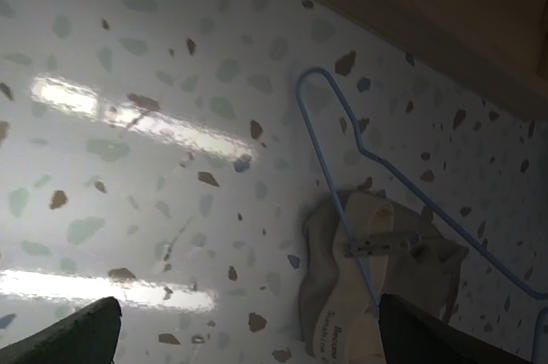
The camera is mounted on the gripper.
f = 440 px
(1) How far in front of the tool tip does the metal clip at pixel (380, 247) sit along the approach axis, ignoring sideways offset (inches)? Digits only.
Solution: 4.7
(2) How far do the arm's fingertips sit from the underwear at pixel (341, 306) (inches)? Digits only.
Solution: 8.2
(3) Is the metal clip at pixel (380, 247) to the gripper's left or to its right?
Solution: right
